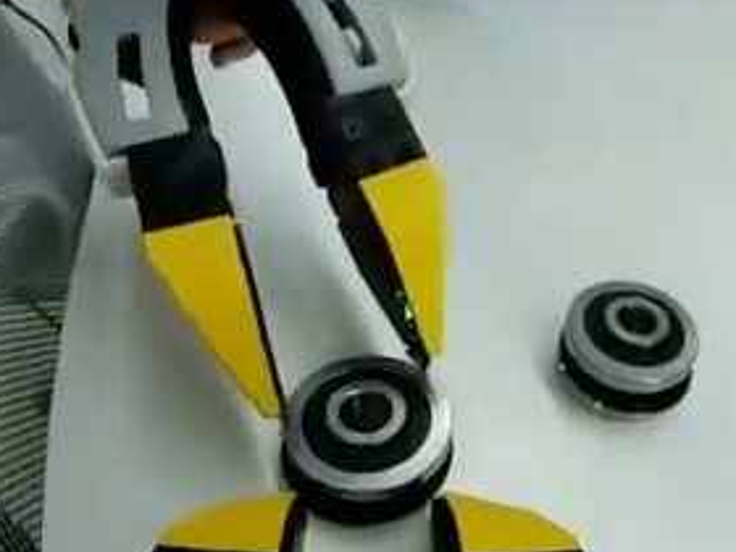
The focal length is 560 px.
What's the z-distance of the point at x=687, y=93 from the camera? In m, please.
About 0.323 metres
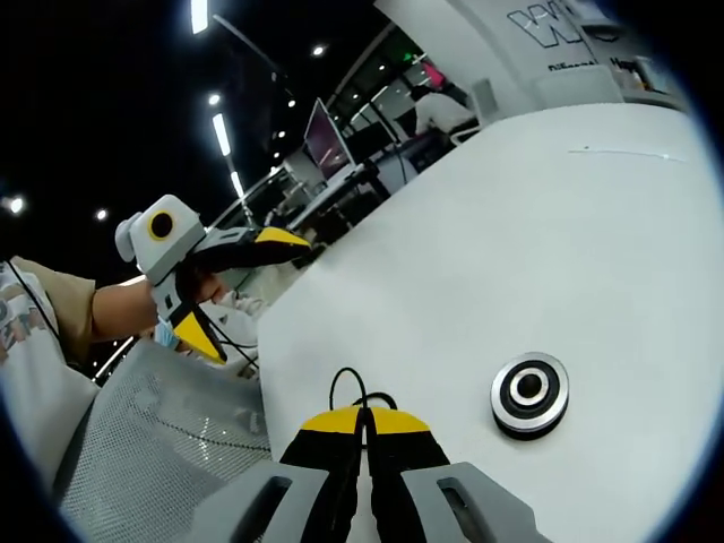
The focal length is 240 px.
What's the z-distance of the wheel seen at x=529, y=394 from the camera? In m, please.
About 0.084 metres
